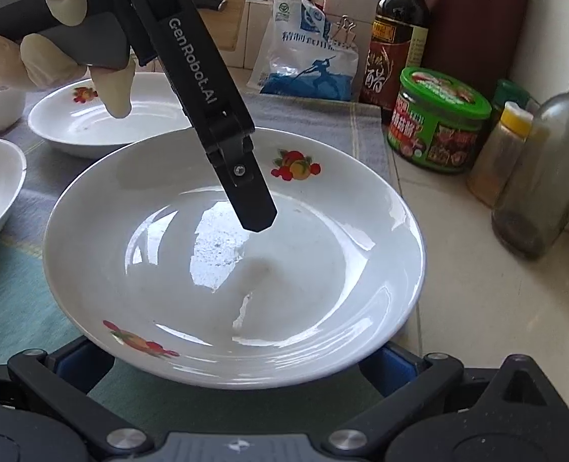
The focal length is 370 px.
Q: What depth would a depth sensor at the camera report for the point at [510, 148] in inches? Answer in JSON.
A: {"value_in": 11.7}
Q: camera to the point at [267, 4] distance pls
In inches, please. Answer in JSON.
A: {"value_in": 18.5}
Q: Determine the distance from the point at [510, 148] to the point at [326, 293]. In inches, please. Answer in JSON.
A: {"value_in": 10.2}
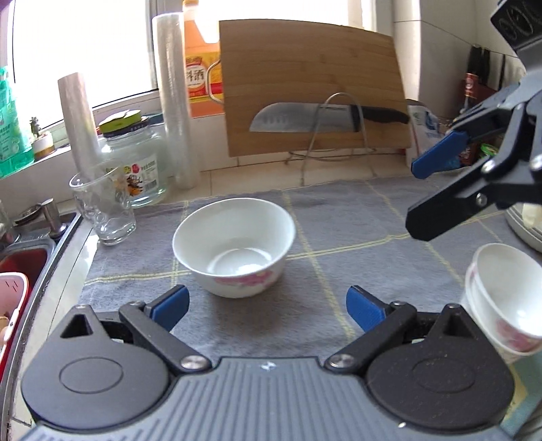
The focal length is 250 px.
Q: What depth would a depth sensor at the camera report for the point at [446, 103] in inches? Answer in JSON.
A: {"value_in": 19.3}
Q: camera to the point at [73, 163] distance pls
In inches, please. Answer in JSON.
A: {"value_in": 15.3}
Q: Determine the distance from the point at [62, 211] to the point at [175, 34]. In inches, please. Answer in JSON.
A: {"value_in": 15.4}
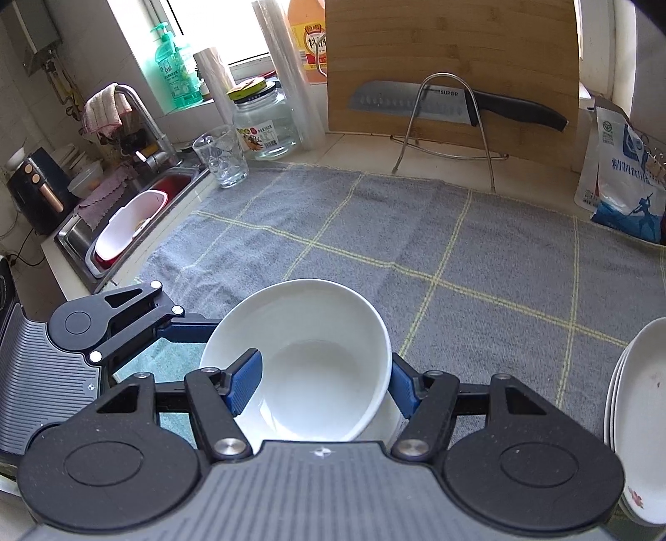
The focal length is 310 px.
Q: What depth would a depth sensor at the camera report for the point at [223, 277] in inches? Answer in JSON.
A: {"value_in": 14.7}
Q: camera to the point at [233, 351] distance pls
In inches, please. Answer in JSON.
A: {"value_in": 6.4}
Q: Determine the distance from the point at [422, 177] to the point at [425, 55]. In inches, please. Answer in JSON.
A: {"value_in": 6.9}
